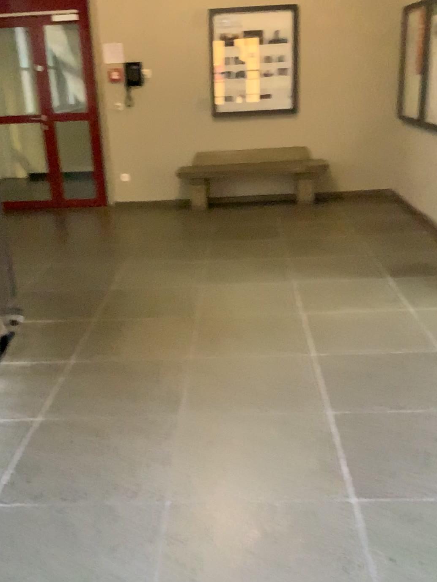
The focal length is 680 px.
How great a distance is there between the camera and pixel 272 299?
15.2 feet

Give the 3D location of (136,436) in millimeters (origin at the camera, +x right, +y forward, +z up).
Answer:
(-366, 2988, -646)

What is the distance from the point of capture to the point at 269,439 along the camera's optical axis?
9.55ft

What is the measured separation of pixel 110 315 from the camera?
4.44 meters

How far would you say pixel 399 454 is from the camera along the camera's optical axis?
2743mm

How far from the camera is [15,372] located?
3683mm

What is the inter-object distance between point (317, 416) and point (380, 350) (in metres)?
0.83

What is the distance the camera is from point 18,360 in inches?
151

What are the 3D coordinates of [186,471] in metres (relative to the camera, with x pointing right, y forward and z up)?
(-0.13, 2.71, -0.73)

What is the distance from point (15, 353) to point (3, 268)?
1.73 ft

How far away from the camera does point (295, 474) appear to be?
2651mm

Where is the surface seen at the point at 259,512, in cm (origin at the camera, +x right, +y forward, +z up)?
(15, 244, -80)

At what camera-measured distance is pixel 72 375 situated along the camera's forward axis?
11.8 ft

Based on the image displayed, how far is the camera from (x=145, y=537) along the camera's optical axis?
2326 mm
